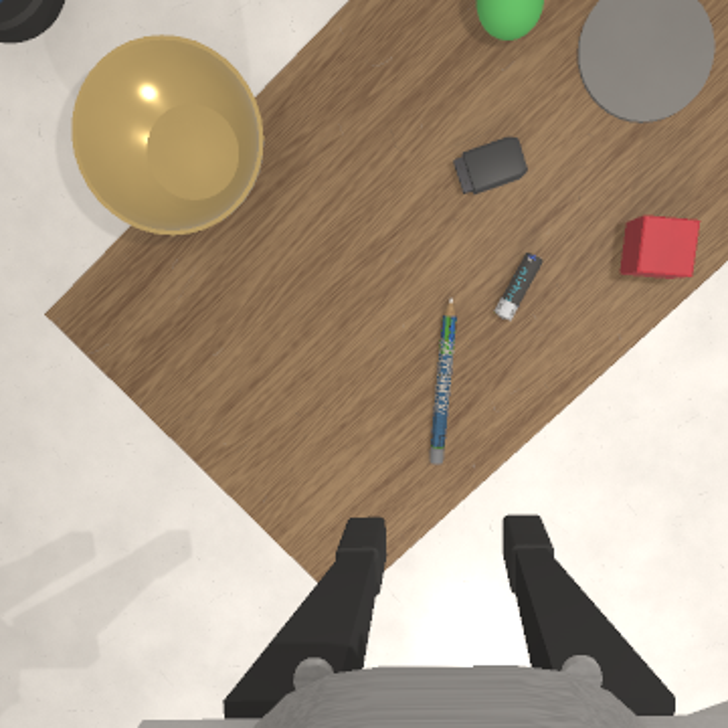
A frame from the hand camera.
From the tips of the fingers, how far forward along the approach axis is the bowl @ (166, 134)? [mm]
291 mm
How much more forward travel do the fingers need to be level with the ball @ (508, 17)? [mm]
263 mm
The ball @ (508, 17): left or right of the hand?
right
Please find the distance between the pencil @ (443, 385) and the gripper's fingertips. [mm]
278 mm
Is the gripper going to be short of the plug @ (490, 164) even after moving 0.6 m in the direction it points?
no
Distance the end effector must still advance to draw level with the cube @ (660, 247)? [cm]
25.5 cm
